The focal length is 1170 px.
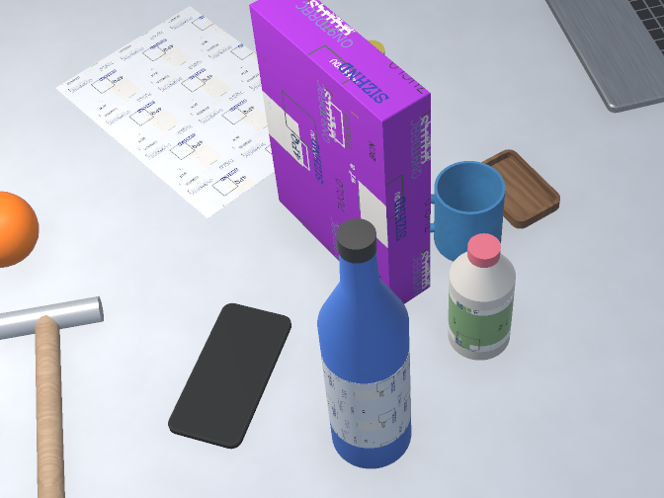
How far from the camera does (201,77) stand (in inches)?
56.21

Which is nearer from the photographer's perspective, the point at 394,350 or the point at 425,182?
the point at 394,350

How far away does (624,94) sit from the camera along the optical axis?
1348 millimetres

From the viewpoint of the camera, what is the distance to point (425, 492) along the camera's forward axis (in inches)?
41.97

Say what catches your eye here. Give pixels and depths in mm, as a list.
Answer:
- phone (230, 375): 1149 mm
- mug (466, 195): 1243 mm
- tray (523, 190): 1279 mm

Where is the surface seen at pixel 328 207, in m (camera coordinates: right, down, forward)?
(-0.003, -0.042, 1.180)

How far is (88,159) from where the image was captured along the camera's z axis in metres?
1.35

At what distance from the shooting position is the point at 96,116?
1.40 meters

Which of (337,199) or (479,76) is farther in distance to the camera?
(479,76)

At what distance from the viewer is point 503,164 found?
4.281ft

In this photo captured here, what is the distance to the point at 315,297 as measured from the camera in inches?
47.67

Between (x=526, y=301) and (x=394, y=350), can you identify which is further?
(x=526, y=301)

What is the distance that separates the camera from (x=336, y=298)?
928 mm

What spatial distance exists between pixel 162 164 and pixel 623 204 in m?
0.52

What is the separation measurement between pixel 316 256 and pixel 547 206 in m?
0.26

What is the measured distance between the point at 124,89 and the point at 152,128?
81 mm

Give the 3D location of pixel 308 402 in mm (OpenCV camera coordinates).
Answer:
(-23, 149, 1133)

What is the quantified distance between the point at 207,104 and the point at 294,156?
25.5 cm
